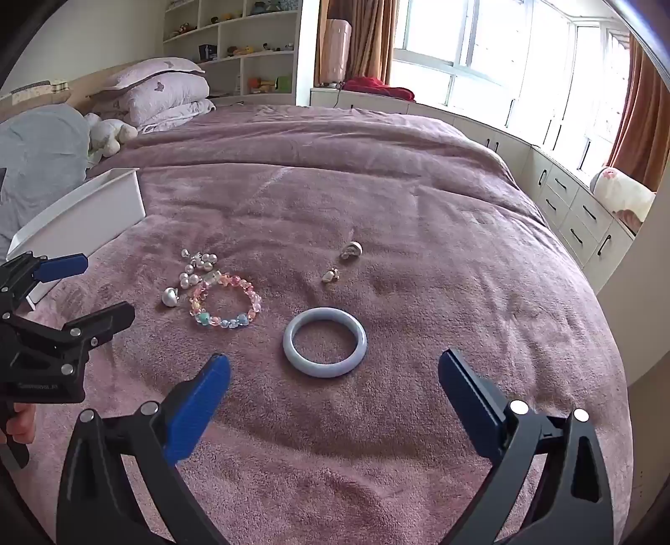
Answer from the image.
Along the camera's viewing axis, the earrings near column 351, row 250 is 31.0 cm out.
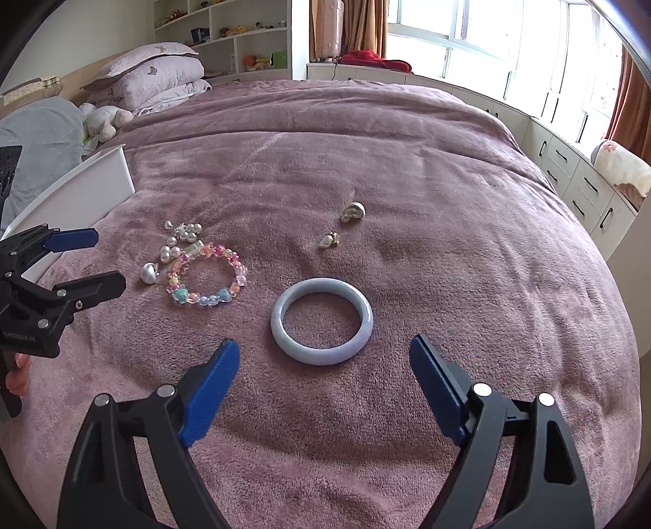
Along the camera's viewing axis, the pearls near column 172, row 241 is 23.3 cm out.
